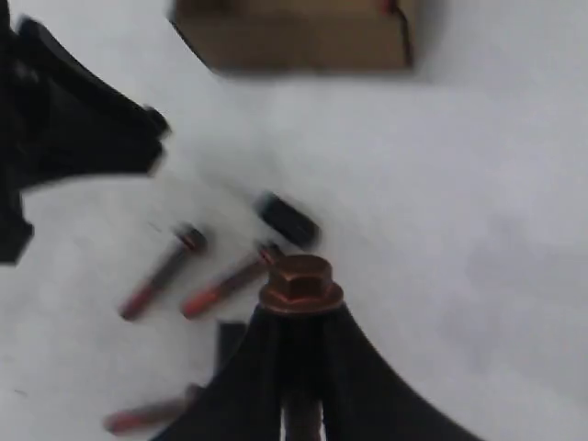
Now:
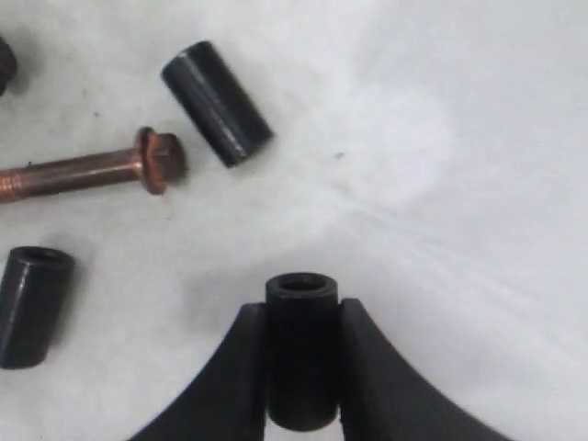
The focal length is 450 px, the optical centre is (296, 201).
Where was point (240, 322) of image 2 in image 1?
on the gripper
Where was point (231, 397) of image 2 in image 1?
on the gripper
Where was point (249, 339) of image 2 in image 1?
on the gripper
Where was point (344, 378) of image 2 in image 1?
on the gripper
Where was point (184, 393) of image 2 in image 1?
on the gripper
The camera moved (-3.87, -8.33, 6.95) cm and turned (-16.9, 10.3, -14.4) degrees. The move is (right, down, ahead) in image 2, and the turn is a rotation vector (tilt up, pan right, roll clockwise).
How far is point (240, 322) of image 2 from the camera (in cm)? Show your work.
Same point in image 1: it moves with the camera, so can't triangulate
Depth by eye ≈ 10.7 cm
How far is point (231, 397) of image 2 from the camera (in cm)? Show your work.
Same point in image 1: it moves with the camera, so can't triangulate
Depth by eye ≈ 7.7 cm
